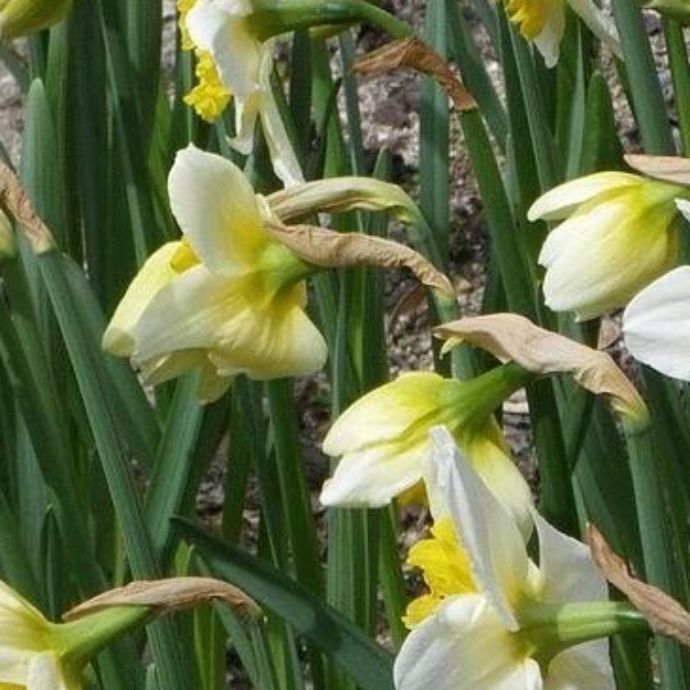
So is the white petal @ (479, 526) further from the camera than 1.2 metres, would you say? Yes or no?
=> No
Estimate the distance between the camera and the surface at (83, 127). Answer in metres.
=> 0.904
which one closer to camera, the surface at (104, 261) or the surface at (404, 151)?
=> surface at (104, 261)
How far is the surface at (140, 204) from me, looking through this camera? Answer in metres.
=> 0.900
